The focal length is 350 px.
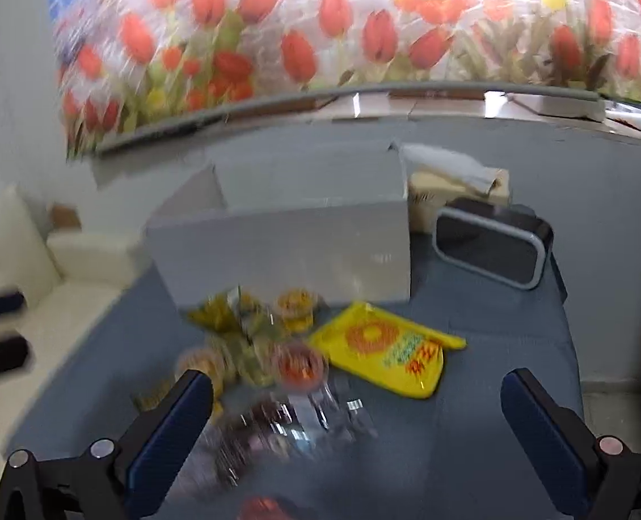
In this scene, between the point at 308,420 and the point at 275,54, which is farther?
the point at 275,54

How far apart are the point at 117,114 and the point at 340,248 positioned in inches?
28.12

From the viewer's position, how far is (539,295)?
32.2 centimetres

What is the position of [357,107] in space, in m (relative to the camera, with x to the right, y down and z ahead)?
(0.069, -0.306, 0.648)

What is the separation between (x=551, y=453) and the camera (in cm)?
6.3

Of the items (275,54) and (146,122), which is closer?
(275,54)

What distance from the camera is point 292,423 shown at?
249 millimetres

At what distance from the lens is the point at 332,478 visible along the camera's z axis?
214 millimetres

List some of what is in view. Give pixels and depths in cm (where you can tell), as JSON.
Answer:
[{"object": "yellow packet", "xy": [388, 351], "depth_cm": 28.2}, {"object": "black speaker", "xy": [490, 249], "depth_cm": 34.4}, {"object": "tissue box", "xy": [451, 192], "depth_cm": 40.3}, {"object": "clear bag", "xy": [269, 436]}, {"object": "white box", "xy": [292, 249], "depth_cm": 33.8}]

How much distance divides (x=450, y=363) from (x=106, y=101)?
0.894 metres

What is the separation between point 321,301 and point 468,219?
18.2 cm

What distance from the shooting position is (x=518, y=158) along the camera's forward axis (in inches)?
20.27

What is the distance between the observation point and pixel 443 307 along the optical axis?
33.9cm

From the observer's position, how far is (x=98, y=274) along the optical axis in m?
1.019

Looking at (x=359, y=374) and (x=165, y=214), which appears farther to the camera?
(x=165, y=214)

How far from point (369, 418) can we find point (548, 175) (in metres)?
0.521

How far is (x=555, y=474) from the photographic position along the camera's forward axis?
59 mm

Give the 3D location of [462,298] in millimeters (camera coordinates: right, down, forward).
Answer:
(148, 40, 344)
